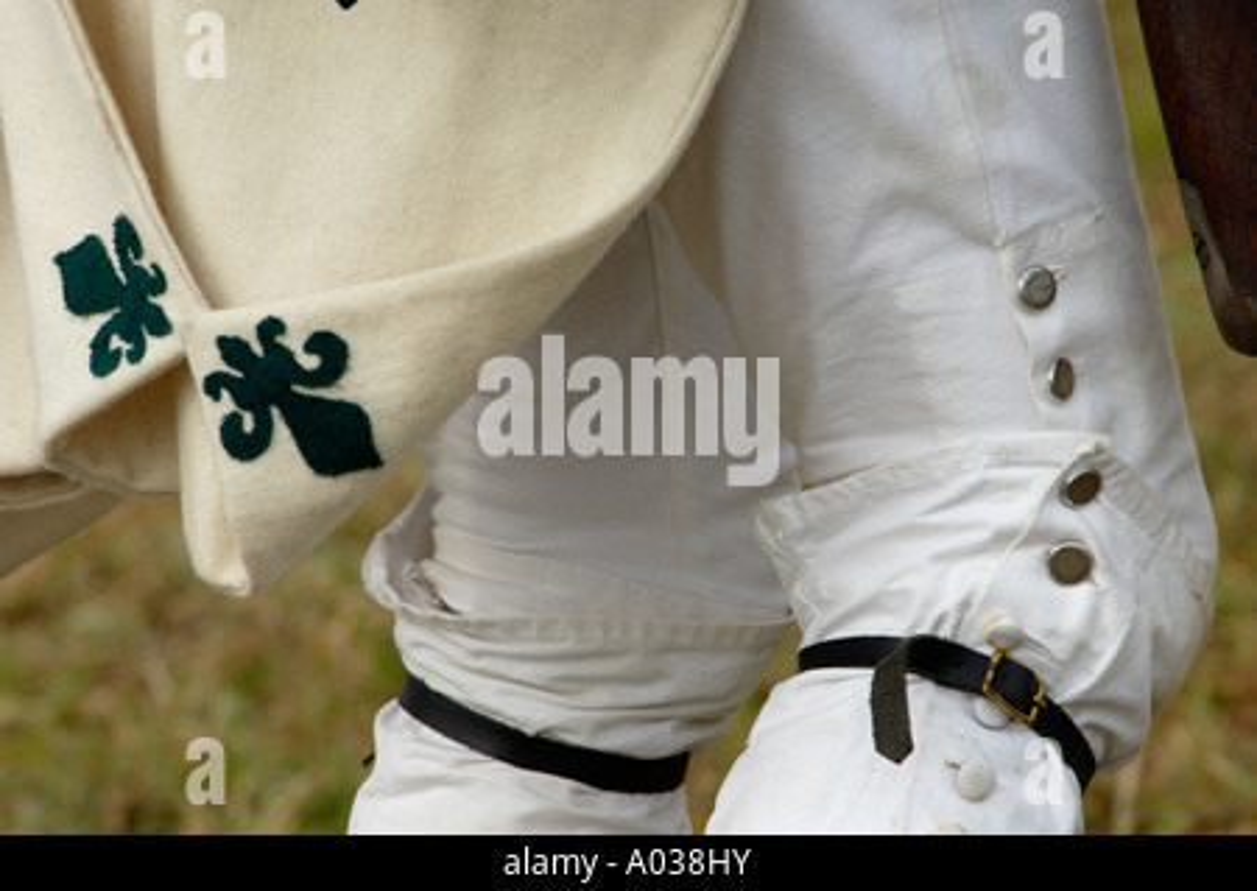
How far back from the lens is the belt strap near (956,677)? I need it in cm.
121.3
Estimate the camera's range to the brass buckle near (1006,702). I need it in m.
1.211
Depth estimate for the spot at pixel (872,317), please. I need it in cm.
124.0
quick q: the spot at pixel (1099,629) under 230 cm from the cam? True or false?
True.
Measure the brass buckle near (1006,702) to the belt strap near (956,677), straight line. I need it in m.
0.023
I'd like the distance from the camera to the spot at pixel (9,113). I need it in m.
1.278
